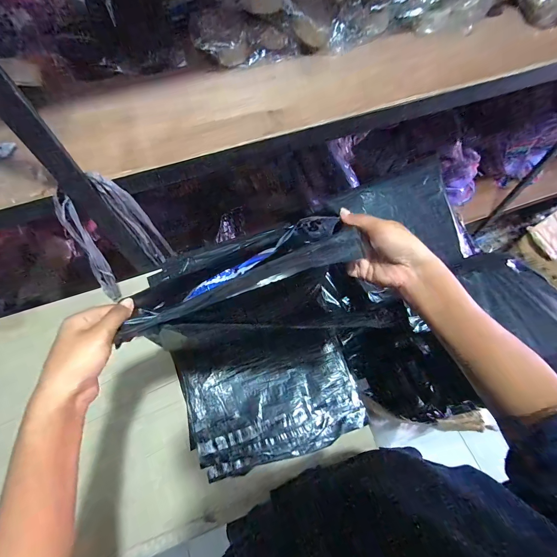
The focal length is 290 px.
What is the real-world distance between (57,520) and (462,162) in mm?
1234

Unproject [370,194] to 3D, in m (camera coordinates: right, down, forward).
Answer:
(0.188, -0.173, 0.600)

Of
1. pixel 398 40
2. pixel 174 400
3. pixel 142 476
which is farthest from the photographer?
pixel 398 40

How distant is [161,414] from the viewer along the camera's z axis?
0.525m

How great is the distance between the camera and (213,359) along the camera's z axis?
0.570 metres

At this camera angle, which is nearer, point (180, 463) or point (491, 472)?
point (180, 463)

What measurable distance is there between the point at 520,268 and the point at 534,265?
960 mm

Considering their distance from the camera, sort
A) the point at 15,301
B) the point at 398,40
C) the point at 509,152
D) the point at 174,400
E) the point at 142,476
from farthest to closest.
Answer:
the point at 509,152 → the point at 15,301 → the point at 398,40 → the point at 174,400 → the point at 142,476

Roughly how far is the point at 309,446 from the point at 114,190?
0.538 metres

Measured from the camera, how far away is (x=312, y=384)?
1.806 ft

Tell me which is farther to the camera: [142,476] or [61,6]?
[61,6]

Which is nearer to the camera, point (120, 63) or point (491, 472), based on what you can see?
point (120, 63)

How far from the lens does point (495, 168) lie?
3.567ft

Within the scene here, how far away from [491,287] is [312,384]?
1.239 feet

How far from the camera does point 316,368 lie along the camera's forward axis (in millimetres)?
561

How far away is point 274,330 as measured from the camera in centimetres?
59.0

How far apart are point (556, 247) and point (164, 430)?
1630mm

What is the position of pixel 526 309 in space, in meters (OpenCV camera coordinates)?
(0.445, 0.055, 0.526)

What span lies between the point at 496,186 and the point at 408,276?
1121 mm

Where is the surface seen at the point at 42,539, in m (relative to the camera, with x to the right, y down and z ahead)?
(-0.191, 0.211, 0.237)

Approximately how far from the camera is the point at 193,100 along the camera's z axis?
21.99 inches

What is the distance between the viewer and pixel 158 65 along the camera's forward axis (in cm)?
58.3

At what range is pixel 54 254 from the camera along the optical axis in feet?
3.191
